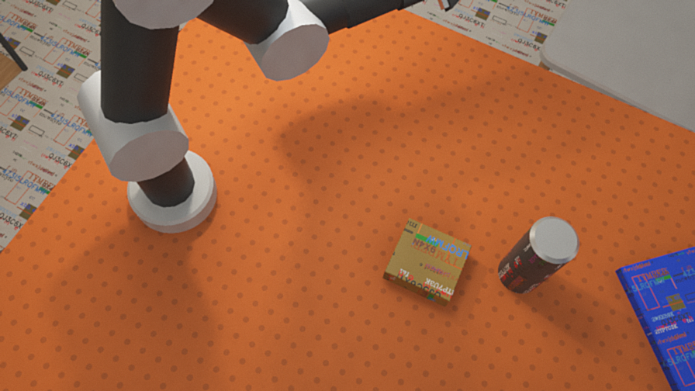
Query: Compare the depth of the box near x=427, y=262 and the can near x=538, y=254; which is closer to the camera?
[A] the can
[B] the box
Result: A
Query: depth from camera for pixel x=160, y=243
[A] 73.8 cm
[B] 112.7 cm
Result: A
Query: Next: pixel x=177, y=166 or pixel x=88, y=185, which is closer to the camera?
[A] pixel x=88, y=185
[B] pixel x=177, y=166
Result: B
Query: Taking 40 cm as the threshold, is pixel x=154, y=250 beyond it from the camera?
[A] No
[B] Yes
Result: B
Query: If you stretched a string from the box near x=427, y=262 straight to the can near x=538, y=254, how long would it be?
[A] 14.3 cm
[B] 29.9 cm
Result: A
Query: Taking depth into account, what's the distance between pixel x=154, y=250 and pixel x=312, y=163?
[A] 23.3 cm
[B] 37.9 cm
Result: A
